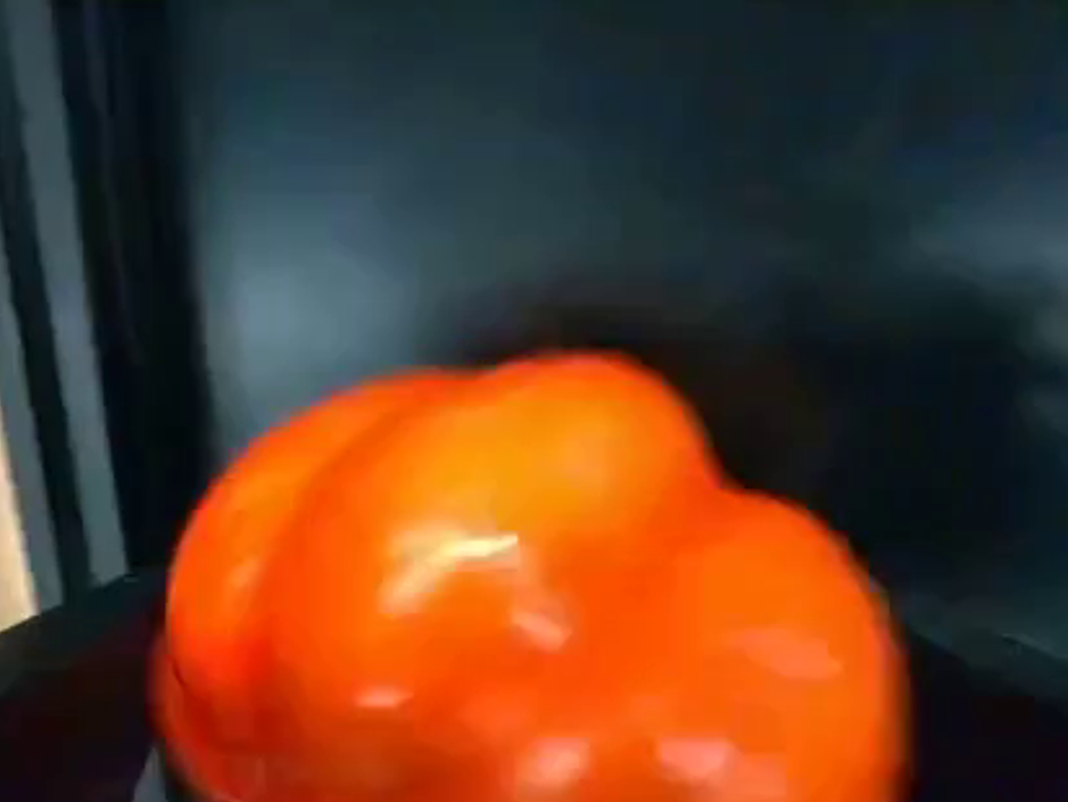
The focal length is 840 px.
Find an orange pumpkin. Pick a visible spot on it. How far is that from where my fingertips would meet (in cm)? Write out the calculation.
Where the fingertips would meet: at (497, 612), depth ≈ 11.0 cm
Orange pumpkin: at (531, 666), depth ≈ 6.6 cm
Ahead = object depth − fingertip depth = 6.6 − 11.0 = -4.4 cm
Right of the fingertips ≈ -0.1 cm
Down from the fingertips ≈ -0.3 cm
Straight-line distance = √(ahead² + right² + down²) = √((-4.4)² + (-0.1)² + (-0.3)²) = 4.4 cm
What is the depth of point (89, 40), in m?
0.103
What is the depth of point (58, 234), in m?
0.111
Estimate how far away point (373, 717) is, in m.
0.066
